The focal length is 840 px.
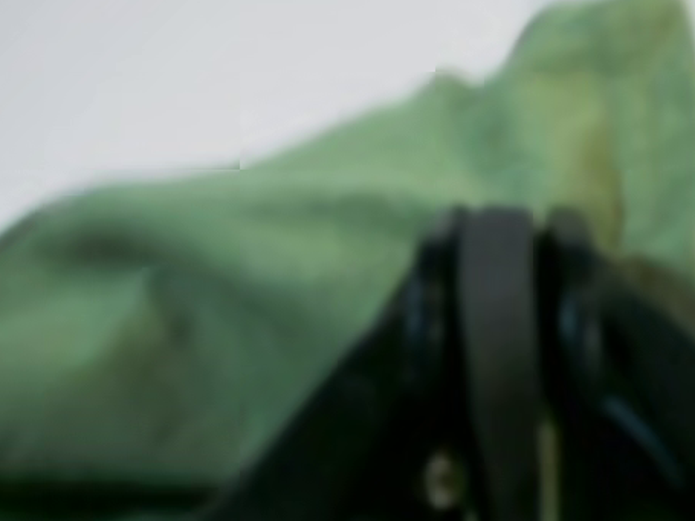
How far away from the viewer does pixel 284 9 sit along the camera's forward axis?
247 mm

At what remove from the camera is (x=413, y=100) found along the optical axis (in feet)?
0.726

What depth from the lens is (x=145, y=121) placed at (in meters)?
0.239

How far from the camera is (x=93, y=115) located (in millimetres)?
243

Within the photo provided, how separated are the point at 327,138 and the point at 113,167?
0.184 feet

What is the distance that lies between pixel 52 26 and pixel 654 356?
0.714 ft

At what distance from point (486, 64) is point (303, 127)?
0.051m

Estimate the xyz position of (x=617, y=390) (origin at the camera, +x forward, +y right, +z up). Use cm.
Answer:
(8.3, 2.8, -1.3)

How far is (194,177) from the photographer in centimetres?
20.6

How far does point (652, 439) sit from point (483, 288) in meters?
0.028

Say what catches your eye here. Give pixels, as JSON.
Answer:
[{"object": "t-shirt", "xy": [16, 298]}]

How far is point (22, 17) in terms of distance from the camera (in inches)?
10.26

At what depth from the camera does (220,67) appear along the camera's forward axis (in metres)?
0.242

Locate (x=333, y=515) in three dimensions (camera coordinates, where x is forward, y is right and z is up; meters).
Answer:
(0.070, -0.001, -0.021)

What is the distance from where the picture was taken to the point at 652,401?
78mm
